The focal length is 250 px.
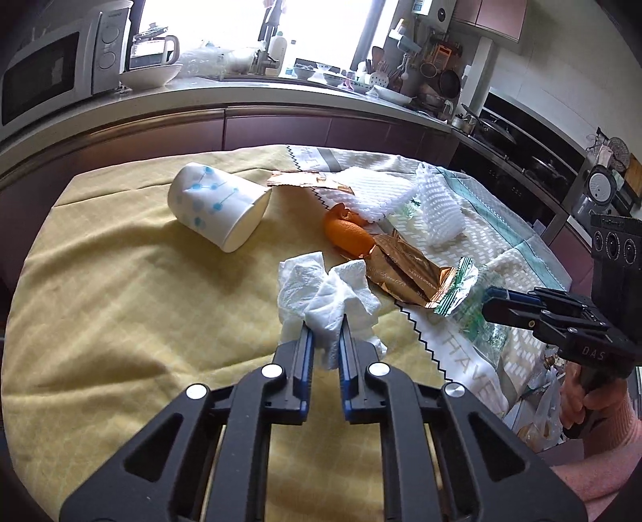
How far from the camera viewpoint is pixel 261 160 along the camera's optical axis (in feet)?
1.045

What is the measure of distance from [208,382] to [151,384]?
3.7cm

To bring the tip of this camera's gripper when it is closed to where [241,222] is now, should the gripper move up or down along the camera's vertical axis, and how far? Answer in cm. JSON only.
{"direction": "up", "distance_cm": 6.3}

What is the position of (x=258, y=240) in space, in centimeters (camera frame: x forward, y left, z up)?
(21.6, 5.8, 1.7)

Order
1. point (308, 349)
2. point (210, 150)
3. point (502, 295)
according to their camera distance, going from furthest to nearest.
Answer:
point (210, 150) > point (502, 295) > point (308, 349)

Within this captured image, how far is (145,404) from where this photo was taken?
0.311 ft

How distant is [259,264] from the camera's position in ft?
0.646

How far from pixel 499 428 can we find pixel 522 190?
1.607 m

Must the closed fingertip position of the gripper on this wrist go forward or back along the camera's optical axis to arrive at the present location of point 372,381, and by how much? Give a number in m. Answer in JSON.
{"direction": "back", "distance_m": 0.056}

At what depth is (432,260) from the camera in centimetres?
26.5

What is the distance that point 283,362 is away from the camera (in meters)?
0.087

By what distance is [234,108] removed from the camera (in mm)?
463

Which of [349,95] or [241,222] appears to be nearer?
[241,222]

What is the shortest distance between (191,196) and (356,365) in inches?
6.82

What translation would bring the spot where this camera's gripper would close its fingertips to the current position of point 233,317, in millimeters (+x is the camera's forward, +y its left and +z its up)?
(25, 60, -4)

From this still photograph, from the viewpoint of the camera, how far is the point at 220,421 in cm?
6.2

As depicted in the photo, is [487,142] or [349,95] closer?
[349,95]

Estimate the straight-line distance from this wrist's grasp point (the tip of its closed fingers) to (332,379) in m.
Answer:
0.043

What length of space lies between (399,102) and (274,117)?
0.969 meters

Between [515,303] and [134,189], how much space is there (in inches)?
15.29

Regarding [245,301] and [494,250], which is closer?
[245,301]

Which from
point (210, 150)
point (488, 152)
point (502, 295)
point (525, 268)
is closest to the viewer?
point (502, 295)

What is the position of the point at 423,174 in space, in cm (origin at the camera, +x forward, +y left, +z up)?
(29.5, -13.3, 11.3)

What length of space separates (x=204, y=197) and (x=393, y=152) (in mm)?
1023

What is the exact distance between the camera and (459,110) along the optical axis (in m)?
1.459

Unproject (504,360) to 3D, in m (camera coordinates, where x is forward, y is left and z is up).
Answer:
(0.179, -0.177, -0.098)

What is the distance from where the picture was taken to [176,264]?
0.563 ft
